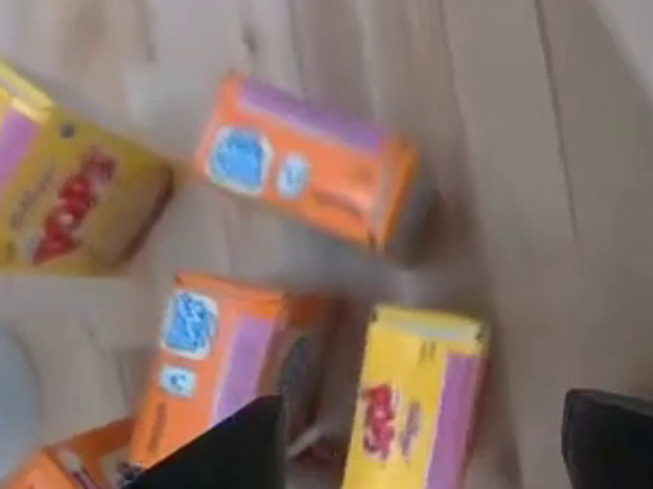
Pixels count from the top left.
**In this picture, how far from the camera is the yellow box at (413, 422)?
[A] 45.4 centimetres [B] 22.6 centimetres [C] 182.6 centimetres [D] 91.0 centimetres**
[B] 22.6 centimetres

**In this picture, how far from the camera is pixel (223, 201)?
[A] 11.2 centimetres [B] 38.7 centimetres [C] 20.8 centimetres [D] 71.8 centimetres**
[B] 38.7 centimetres

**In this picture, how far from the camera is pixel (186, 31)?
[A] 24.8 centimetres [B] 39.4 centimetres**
[B] 39.4 centimetres

